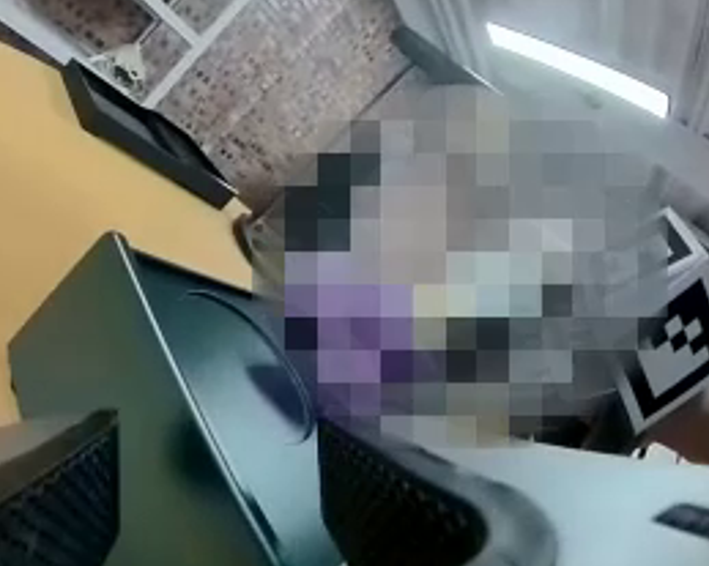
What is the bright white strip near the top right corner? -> It looks like a long light that is switched on.
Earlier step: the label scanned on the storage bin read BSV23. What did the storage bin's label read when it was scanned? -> The storage bin's label read BSV23.
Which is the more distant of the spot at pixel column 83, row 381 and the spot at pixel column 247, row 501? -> The spot at pixel column 83, row 381.
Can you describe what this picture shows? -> It is a tilted indoor view with a dark, glossy box-like object on a yellowish surface, black ridged gripper fingers at the bottom, and a large pixelated patch covering much of the scene.
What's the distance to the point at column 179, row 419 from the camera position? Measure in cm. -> 10.7 cm.
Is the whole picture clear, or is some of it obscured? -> A large area around the middle and right is hidden by coarse pixelation.
